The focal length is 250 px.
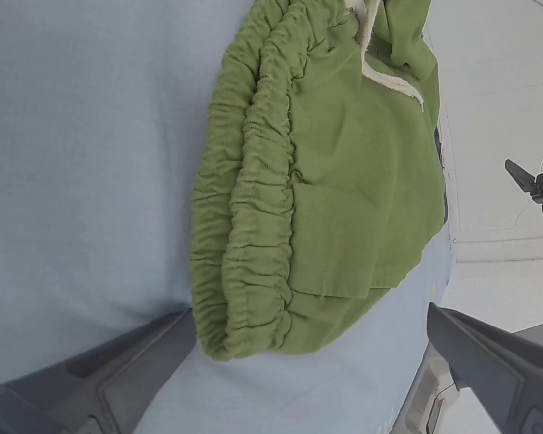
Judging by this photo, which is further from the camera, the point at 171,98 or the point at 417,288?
the point at 417,288

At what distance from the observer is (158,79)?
74 millimetres

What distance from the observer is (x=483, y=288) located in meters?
0.631

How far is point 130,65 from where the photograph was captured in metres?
0.066

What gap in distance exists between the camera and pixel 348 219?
0.380 ft

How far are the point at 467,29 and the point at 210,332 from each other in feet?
3.995

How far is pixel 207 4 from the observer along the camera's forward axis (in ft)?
0.275

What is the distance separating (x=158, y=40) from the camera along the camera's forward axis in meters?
0.071

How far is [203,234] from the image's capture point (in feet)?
0.281

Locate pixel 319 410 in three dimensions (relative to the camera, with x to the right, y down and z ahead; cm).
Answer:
(2.6, 12.6, 14.2)

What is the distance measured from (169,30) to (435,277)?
64.1 centimetres

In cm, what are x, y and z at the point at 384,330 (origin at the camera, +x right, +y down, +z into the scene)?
(11.1, 11.9, 23.6)

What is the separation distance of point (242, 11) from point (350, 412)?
0.281 m

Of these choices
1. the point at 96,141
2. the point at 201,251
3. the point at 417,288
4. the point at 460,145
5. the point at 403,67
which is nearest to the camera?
the point at 96,141

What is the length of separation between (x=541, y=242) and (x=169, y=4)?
1066 millimetres

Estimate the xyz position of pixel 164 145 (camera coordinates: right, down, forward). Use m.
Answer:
(-0.035, -0.022, 0.078)

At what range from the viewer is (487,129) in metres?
0.661

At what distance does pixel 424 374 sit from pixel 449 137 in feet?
2.602

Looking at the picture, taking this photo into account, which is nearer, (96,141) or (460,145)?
(96,141)

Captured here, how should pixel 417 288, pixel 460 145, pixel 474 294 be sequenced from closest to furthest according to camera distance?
pixel 417 288
pixel 474 294
pixel 460 145

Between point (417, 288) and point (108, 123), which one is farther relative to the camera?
point (417, 288)

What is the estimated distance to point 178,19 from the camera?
7.5 centimetres
